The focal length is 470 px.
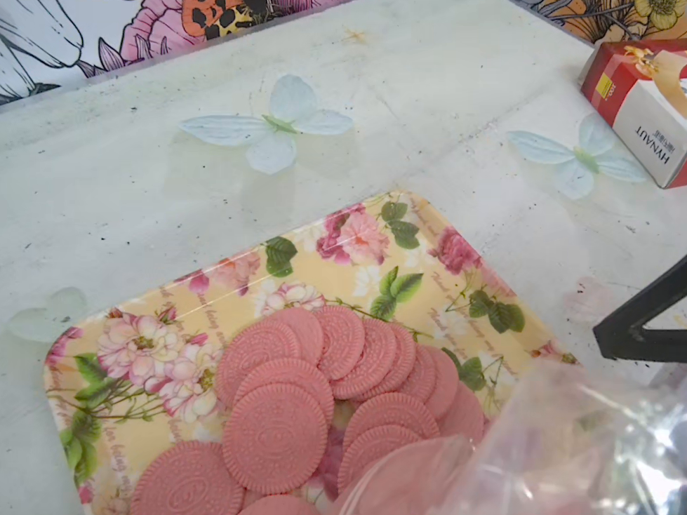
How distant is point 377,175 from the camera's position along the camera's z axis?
0.347 metres

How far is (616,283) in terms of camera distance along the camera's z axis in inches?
11.11

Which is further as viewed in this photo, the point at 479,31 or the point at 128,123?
the point at 479,31

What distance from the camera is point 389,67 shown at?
1.438 ft

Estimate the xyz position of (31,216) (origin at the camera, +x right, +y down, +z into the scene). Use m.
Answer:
(-0.175, -0.020, 0.321)

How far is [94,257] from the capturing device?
11.85 inches

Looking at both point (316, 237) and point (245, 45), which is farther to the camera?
point (245, 45)

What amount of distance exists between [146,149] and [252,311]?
0.153 m

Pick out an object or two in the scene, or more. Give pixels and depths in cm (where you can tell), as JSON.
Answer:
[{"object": "cookies", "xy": [278, 440], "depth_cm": 21.2}, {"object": "flowery tray", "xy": [416, 251], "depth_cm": 29.8}, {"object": "bag", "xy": [548, 469]}]

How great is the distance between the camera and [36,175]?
0.343 m

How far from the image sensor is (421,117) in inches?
15.45

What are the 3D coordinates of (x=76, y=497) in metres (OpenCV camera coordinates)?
(-0.108, 0.095, 0.219)

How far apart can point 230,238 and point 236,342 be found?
8.0 centimetres

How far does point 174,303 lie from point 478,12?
1.436ft

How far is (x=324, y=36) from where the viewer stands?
0.465m

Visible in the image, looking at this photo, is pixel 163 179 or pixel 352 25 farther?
pixel 352 25

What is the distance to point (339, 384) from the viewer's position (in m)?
0.226

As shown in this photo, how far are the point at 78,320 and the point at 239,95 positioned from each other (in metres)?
0.204
